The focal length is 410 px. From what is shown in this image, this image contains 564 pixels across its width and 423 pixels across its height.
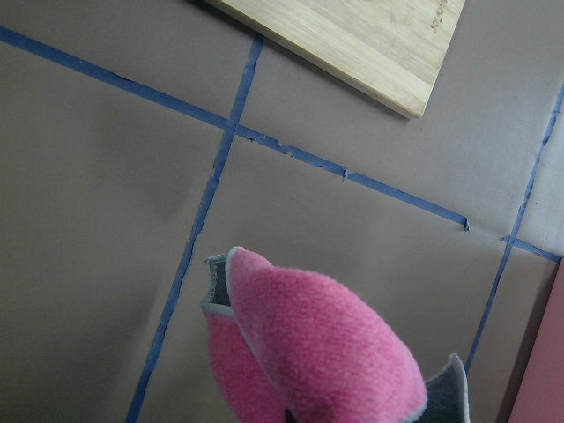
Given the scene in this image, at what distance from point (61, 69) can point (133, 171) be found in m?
0.09

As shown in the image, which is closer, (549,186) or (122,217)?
(122,217)

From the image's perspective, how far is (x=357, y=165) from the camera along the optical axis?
0.42 m

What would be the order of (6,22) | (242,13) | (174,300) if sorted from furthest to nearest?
(174,300), (242,13), (6,22)

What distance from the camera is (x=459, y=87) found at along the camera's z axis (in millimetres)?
460

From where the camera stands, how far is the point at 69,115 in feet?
1.04

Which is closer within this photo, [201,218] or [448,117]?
[201,218]

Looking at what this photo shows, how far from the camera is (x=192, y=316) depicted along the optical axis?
37.8 cm

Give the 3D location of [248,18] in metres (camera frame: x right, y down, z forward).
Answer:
(-0.028, -0.165, 0.347)

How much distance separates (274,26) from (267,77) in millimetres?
43

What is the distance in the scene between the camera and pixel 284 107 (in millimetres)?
383

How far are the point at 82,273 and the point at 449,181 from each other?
0.39m

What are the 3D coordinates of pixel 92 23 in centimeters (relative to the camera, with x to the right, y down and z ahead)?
(-14.6, -14.6, 31.3)

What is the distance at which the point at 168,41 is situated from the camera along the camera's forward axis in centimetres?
33.6

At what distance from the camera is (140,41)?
1.076 feet

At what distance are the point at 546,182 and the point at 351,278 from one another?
31.2cm

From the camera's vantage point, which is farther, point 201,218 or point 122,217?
point 201,218

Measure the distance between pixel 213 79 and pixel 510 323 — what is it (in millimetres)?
495

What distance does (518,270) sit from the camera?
54.3cm

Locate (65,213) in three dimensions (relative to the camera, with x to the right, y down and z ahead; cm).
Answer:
(-17.2, 0.0, 32.5)

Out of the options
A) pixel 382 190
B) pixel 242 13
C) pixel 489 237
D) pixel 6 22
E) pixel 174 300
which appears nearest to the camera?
pixel 6 22

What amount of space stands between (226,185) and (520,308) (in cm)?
44.4

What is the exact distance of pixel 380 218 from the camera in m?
0.44
